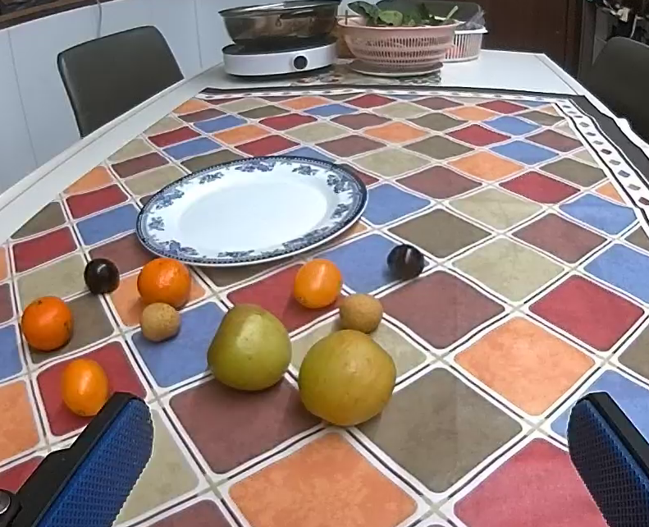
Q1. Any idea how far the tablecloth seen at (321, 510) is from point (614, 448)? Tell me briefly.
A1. Roughly 6.7 inches in a straight line.

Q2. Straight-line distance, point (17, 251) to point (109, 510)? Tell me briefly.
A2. About 18.1 inches apart.

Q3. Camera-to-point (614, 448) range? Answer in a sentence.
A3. I'd say 3.2 inches.

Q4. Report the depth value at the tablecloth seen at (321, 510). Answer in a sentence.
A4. It's roughly 8.6 inches from the lens.

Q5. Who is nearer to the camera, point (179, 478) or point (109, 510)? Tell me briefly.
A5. Closer: point (109, 510)

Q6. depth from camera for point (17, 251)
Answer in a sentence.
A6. Its depth is about 17.8 inches.

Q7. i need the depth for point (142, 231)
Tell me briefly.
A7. Looks like 17.1 inches.

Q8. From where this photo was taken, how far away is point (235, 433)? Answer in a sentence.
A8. I'd say 10.3 inches.

